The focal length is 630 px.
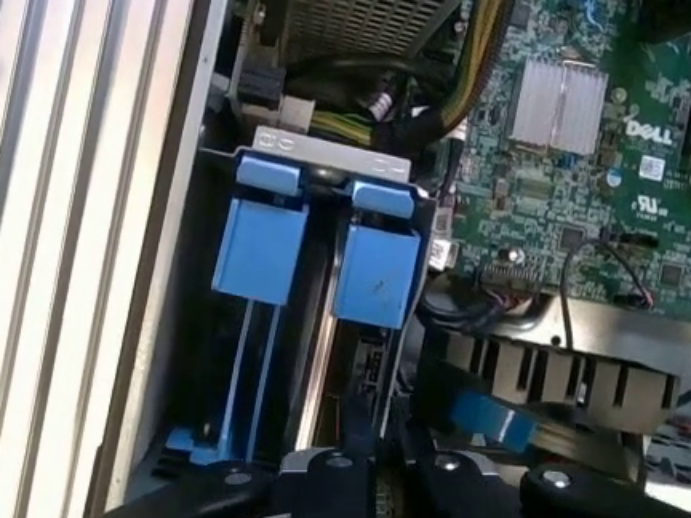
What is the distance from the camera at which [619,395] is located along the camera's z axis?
259mm

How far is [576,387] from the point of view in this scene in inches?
10.04

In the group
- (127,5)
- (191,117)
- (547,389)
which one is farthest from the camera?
(127,5)

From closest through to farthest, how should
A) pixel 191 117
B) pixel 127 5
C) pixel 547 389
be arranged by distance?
1. pixel 191 117
2. pixel 547 389
3. pixel 127 5

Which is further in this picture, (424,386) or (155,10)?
(155,10)

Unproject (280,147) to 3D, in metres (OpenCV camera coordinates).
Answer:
(-0.018, -0.031, 0.173)

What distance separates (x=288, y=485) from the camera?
0.108m

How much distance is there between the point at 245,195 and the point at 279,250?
0.063ft

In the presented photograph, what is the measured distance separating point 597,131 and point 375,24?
0.535 feet

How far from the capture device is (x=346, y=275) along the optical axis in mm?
175

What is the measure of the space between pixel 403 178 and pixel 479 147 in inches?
6.17

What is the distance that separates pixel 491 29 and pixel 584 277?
15.3cm

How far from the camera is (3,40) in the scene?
0.312m

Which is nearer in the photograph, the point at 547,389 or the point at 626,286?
the point at 547,389

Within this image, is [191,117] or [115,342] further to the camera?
[115,342]

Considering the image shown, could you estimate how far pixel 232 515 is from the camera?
99 mm

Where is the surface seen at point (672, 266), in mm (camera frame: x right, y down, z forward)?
(174, 4, 338)

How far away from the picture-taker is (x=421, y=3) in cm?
19.2

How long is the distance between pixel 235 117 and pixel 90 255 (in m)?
0.167

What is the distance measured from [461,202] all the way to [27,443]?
25.9 centimetres

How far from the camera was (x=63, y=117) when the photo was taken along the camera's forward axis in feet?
1.047

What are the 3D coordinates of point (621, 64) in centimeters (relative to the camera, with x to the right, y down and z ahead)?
(14.5, -10.2, 32.7)

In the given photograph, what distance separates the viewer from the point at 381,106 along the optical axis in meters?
0.315
